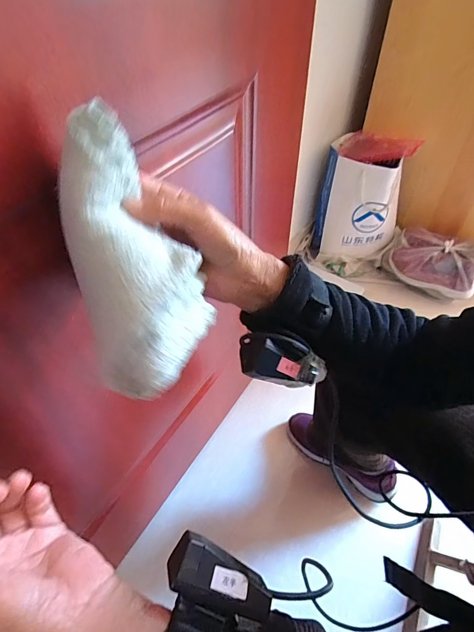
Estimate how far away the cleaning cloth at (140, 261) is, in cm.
24.5
